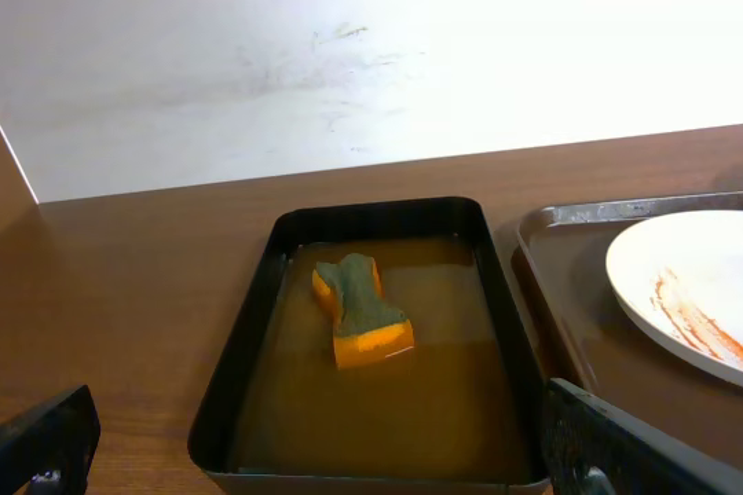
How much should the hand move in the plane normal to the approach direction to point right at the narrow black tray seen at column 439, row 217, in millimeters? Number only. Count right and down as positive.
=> 111, 87
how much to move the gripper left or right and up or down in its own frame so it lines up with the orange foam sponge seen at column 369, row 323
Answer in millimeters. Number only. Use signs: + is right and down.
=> 34, 115
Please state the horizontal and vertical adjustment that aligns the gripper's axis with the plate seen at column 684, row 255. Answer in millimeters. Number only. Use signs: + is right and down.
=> 287, 86
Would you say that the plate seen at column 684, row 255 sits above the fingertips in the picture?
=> yes
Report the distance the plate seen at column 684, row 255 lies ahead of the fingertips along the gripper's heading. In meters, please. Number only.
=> 0.241
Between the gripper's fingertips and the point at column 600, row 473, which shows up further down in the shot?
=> the point at column 600, row 473
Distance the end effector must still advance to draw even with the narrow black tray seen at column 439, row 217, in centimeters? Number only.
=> 31.9
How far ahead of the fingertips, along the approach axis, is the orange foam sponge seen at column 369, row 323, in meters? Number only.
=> 0.190
